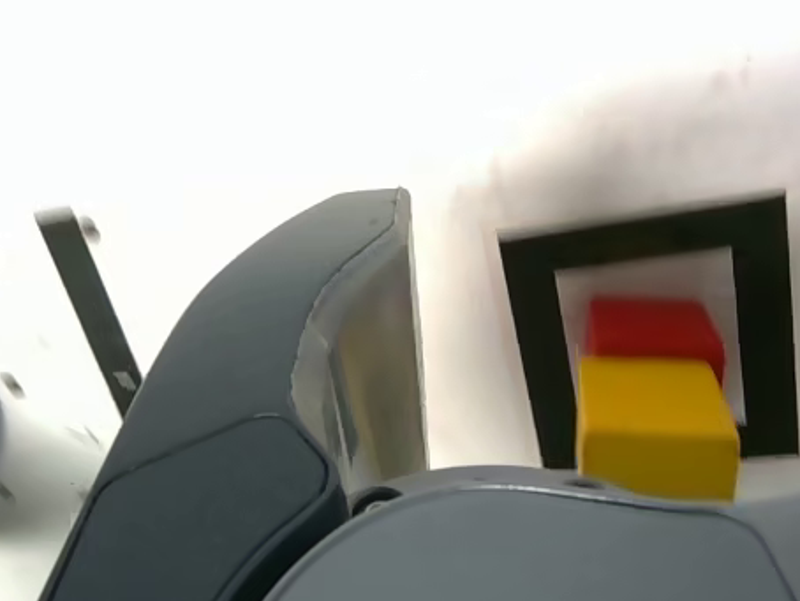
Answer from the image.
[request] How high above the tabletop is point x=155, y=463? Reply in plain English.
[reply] Its height is 7 in.
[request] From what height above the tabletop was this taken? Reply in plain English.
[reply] The camera is at 10 in.
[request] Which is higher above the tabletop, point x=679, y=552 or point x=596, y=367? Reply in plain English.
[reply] Point x=679, y=552 is higher.
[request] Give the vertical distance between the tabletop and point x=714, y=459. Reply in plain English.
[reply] It's 3 in up.
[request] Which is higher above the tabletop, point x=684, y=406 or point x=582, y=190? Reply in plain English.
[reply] Point x=684, y=406 is higher.
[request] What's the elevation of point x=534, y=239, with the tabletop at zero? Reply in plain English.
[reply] Its height is 0 in.
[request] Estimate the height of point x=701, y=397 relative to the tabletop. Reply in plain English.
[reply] It's 2 in up.
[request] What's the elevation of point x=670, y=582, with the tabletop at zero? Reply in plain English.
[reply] It's 8 in up.
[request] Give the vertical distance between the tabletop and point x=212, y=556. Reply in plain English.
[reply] Its height is 8 in.
